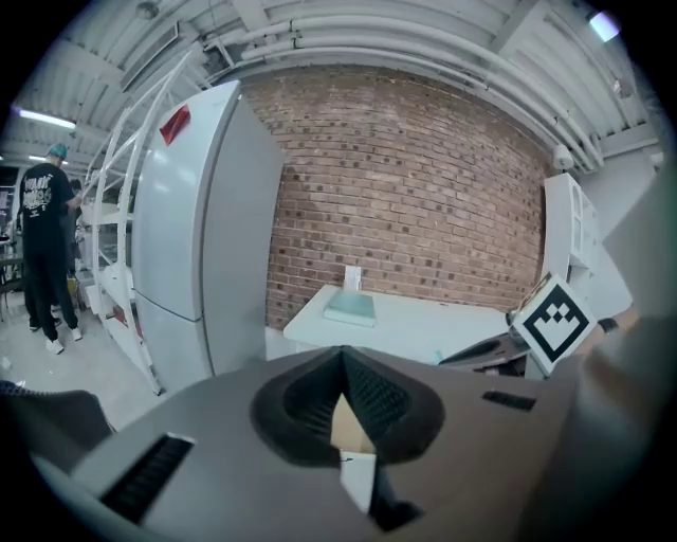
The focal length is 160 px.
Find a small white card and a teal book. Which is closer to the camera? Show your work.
Small white card: at (352, 278), depth ~ 88.6 cm
Teal book: at (350, 308), depth ~ 53.6 cm
Depths: 53.6 < 88.6
Closer to the camera: teal book
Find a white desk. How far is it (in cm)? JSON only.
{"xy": [445, 326], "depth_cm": 55.8}
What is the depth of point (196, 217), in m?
0.370
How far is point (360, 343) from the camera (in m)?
0.392
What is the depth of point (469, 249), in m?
0.872
